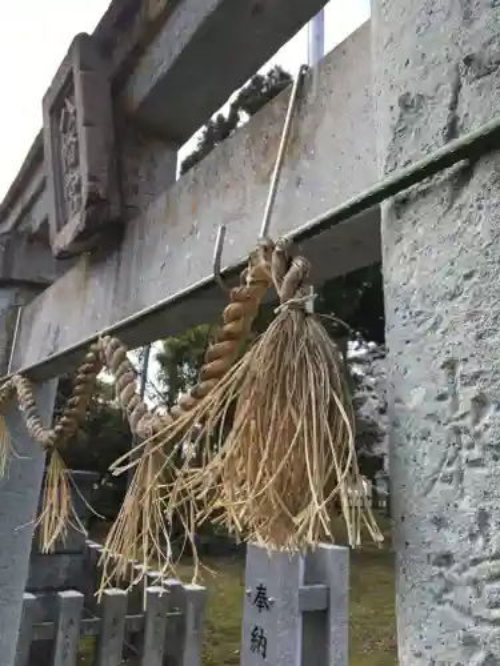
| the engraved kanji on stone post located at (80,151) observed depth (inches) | 93.6 |
